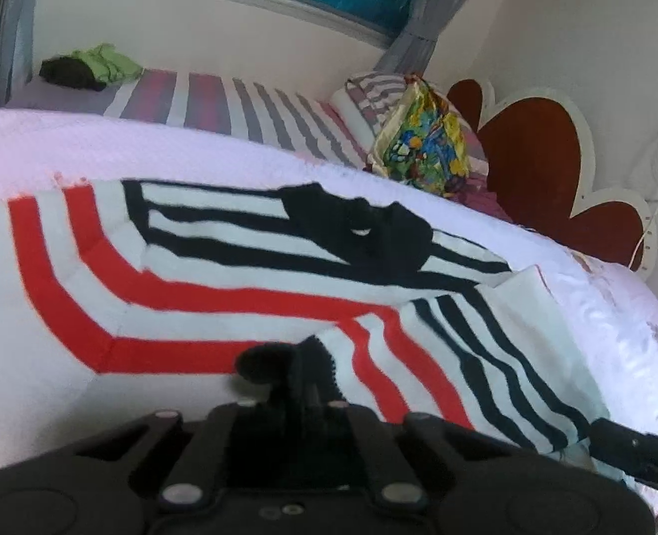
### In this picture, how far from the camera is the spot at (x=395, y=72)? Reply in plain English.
It's 65.5 inches away.

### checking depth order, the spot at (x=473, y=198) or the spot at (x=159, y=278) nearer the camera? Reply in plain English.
It looks like the spot at (x=159, y=278) is nearer.

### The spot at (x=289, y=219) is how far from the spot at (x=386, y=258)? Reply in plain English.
Somewhere around 3.3 inches.

